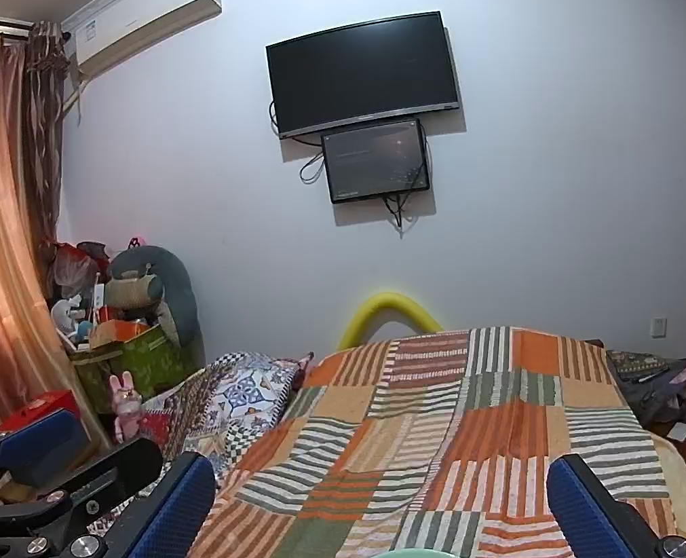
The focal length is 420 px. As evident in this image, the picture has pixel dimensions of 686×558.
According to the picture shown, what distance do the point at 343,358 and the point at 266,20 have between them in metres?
1.518

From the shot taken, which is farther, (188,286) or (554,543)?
(188,286)

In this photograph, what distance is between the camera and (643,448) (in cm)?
42.8

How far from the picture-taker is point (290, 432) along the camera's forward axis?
82.1 cm

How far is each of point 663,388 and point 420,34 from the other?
5.397ft

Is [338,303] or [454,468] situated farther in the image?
[338,303]

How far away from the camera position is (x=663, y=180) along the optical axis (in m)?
1.387

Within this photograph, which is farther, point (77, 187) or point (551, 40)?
point (77, 187)

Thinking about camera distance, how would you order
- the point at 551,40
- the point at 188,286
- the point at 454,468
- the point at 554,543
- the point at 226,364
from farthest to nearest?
the point at 188,286
the point at 551,40
the point at 226,364
the point at 454,468
the point at 554,543

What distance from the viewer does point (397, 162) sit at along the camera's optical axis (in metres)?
1.552

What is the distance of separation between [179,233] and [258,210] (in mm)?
420

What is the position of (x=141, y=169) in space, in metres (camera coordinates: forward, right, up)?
(1.856, -0.988, 0.568)

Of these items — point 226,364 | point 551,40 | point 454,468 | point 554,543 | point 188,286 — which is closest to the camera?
point 554,543

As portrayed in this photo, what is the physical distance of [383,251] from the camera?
1.707 metres

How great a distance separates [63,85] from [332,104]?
1621 millimetres

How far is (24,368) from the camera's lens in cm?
140.1

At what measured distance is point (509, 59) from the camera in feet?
4.735

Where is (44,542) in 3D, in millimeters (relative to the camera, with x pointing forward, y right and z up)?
(71, -79, -62)

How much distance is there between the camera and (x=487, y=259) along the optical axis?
5.335 feet

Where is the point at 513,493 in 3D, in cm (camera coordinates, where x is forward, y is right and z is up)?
(45.4, 21.8, -27.0)

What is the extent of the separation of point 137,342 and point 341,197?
3.333ft

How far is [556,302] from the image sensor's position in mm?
1598

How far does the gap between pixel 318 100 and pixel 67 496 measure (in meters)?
1.662
